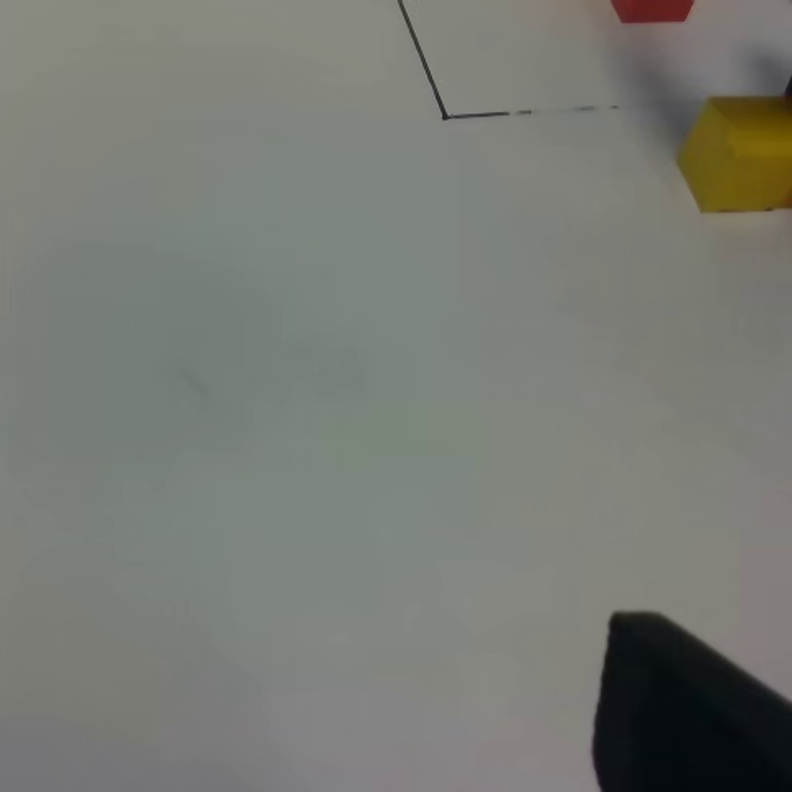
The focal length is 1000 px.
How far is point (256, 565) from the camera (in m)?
0.37
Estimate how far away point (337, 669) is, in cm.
34.7
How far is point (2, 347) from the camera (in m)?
0.42
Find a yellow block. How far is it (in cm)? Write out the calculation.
Pixel: (735, 160)
Edge pixels: (735, 98), (735, 210)
Size in the image = 210 - 98 = 112 px
True size ≈ 5.3 cm
Depth = focal length × true size / size in the image = 1000 × 5.3 / 112 = 47.3 cm
